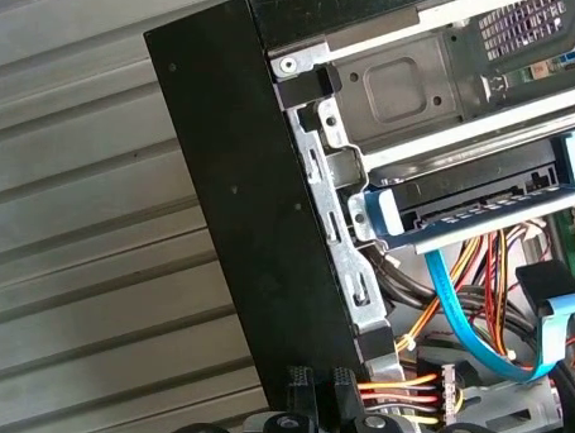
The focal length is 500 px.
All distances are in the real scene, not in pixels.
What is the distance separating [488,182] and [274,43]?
0.093 m

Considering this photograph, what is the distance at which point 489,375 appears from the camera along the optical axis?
1.131 feet

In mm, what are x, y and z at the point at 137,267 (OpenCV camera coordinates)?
(-104, 35, 349)

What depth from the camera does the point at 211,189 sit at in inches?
6.48

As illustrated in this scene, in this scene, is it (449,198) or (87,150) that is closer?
(449,198)

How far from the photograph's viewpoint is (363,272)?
0.570 feet

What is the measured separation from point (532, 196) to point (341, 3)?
0.108 meters

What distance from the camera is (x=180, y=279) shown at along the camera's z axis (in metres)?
0.350

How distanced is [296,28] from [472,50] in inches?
8.14

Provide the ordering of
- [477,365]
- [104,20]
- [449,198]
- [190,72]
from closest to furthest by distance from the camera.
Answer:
[190,72], [449,198], [104,20], [477,365]

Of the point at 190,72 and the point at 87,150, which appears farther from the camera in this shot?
the point at 87,150

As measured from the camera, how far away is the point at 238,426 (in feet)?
1.197

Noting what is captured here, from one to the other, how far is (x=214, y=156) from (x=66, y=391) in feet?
0.919

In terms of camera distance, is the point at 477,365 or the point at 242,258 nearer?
the point at 242,258

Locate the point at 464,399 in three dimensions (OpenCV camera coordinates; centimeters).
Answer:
(10.5, 10.8, 29.6)

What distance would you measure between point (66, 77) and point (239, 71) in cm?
22.3

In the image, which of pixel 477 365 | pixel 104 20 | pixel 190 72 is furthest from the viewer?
pixel 477 365

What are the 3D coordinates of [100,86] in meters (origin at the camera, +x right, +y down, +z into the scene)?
(-0.125, -0.087, 0.332)

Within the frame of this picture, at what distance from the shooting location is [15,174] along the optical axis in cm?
34.1

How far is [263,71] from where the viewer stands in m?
0.159

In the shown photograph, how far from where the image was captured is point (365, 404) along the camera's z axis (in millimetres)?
170

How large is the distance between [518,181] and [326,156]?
0.072 meters

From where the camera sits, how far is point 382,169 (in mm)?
193
